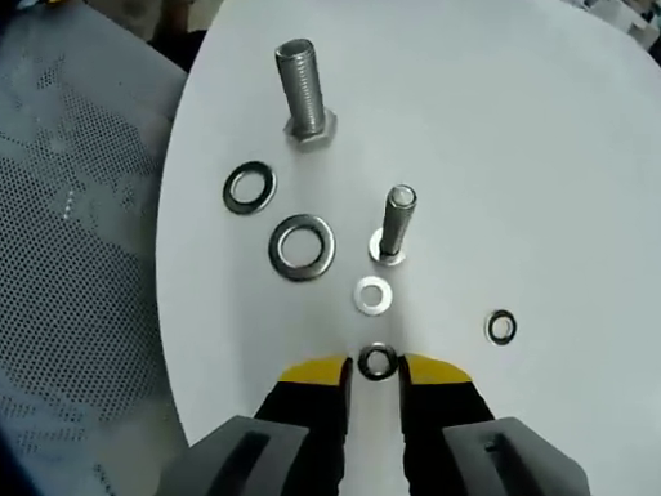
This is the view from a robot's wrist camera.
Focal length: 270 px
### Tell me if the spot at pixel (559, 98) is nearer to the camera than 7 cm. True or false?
false

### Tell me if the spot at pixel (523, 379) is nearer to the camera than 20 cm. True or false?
true

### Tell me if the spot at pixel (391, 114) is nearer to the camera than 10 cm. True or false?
false

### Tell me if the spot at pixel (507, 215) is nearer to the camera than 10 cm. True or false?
false

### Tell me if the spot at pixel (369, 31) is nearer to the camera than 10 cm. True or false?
false

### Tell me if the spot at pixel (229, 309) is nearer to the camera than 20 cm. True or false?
true

